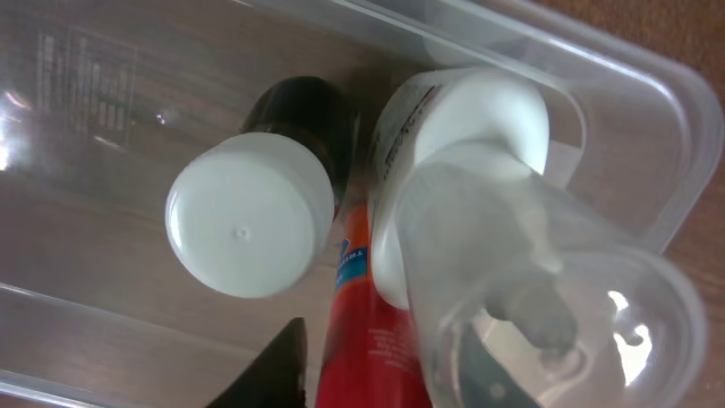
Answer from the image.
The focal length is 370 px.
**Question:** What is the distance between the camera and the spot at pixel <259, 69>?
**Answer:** Its depth is about 0.167 m.

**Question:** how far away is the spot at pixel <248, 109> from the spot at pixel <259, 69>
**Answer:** ~0.019 m

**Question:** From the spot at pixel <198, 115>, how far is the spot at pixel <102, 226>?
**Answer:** Roughly 0.083 m in a straight line.

